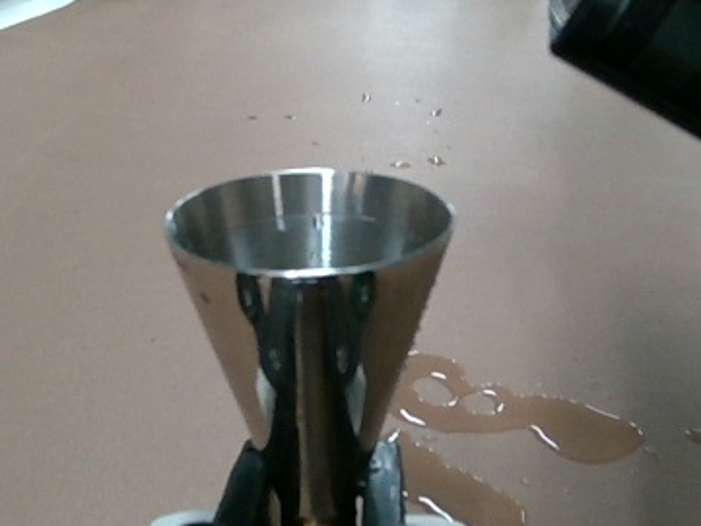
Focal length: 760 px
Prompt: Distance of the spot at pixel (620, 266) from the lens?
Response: approx. 42.2 cm

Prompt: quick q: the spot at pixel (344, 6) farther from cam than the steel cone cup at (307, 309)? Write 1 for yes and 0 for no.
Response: 1

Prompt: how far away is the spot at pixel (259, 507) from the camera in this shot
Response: approx. 13.9 cm

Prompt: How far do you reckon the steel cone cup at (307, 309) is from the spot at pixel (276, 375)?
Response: approx. 1.4 cm

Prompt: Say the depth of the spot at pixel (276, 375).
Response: approx. 11.6 cm

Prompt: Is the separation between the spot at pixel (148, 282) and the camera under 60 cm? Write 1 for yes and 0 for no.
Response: 1

